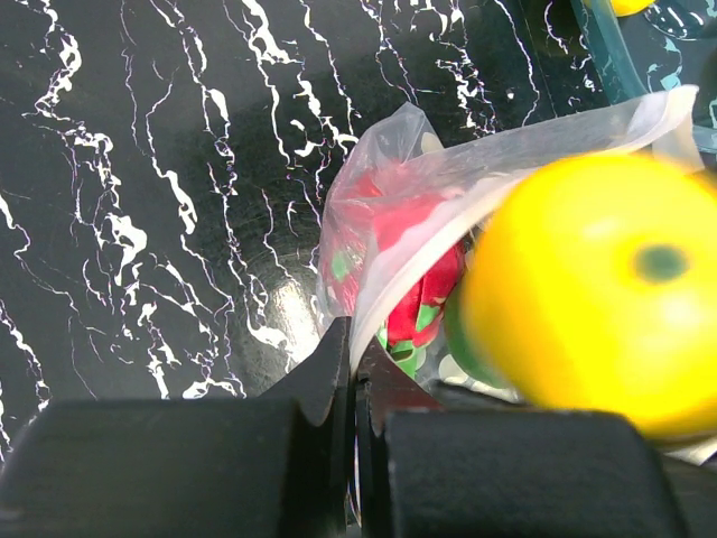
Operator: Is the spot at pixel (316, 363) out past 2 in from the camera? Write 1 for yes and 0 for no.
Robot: 1
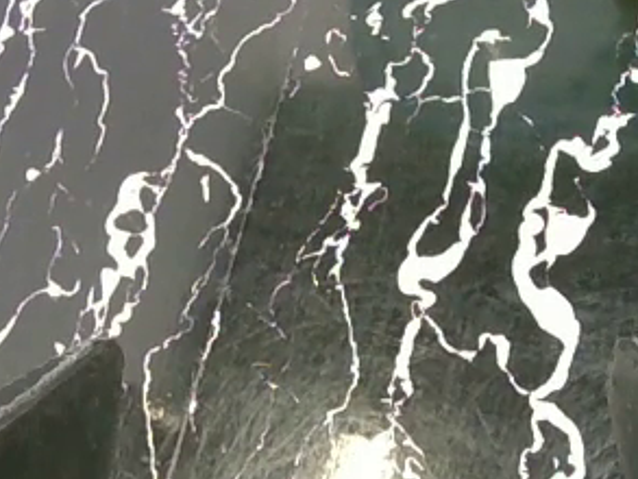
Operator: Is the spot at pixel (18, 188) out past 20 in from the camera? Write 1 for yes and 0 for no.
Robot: 0
